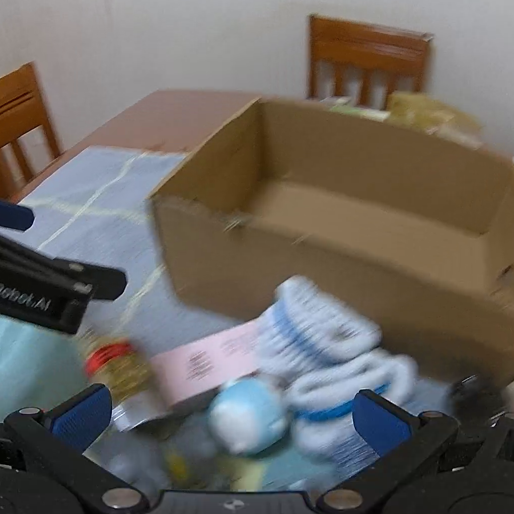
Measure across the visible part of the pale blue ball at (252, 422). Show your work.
True size ≈ 4.5 cm
Edges: (231, 383), (267, 449)
Apparent size = √((267 - 231)² + (449 - 383)²) = 75 px
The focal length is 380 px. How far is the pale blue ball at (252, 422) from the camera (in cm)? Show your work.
Depth = focal length × true size / apparent size = 380 × 4.5 / 75 = 22.8 cm
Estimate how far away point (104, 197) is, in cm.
43.0
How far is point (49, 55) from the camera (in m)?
1.234
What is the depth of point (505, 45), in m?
0.721
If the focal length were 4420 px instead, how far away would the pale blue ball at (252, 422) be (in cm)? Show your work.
Depth = focal length × true size / apparent size = 4420 × 4.5 / 75 = 265.2 cm
